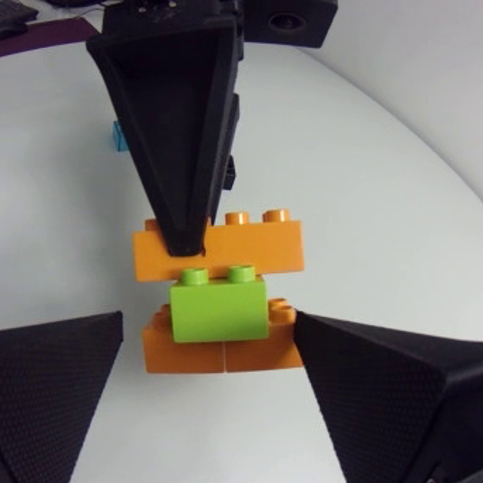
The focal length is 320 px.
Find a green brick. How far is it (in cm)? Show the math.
Position in the image: (218, 310)
Endpoints: (169, 307), (267, 301)
Apparent size = √((267 − 169)² + (307 − 301)²) = 98 px
Actual size ≈ 3.3 cm
Distance from the camera = focal length × actual size / apparent size = 320 × 3.3 / 98 = 10.8 cm
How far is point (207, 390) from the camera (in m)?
0.183
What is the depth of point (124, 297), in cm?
21.1
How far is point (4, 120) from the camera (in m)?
0.311
